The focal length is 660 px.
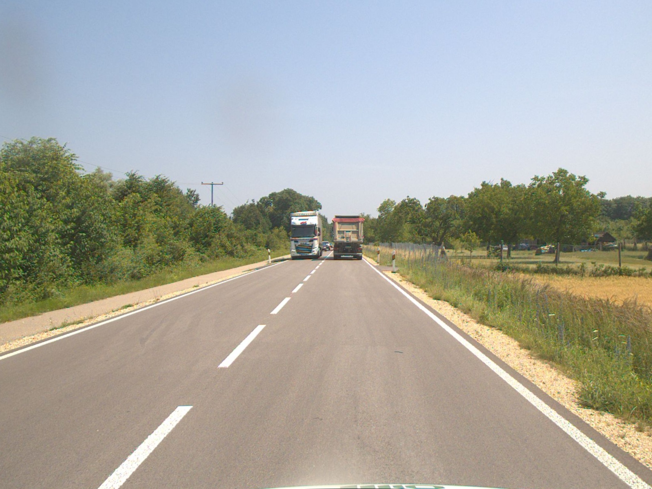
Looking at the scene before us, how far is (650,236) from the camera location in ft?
240

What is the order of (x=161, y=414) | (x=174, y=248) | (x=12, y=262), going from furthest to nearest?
1. (x=174, y=248)
2. (x=12, y=262)
3. (x=161, y=414)

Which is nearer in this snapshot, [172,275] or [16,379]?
[16,379]

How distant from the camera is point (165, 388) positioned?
7092mm

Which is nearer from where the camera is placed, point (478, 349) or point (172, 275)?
point (478, 349)

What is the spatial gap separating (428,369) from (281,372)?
1.80 meters

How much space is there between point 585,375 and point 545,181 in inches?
2290

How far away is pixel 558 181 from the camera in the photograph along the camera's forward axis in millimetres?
63899

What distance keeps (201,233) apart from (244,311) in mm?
33484

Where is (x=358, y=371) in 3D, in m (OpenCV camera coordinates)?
(0.39, 1.45, 7.85)

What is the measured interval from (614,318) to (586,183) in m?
58.4

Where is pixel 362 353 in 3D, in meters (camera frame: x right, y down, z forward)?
(0.51, 1.45, 9.15)

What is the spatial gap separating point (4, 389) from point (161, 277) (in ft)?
76.1

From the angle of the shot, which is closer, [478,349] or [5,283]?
[478,349]

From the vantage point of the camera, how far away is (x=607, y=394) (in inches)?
254

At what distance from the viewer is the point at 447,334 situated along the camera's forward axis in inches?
427

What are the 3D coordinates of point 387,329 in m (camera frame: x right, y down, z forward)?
(1.09, 1.44, 11.67)

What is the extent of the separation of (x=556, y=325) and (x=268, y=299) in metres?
8.77

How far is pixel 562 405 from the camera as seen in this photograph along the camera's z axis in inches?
243

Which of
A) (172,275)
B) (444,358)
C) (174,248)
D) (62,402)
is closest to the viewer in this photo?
(62,402)

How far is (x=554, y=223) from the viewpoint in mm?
62099

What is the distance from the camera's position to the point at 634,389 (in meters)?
6.44

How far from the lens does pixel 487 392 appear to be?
268 inches
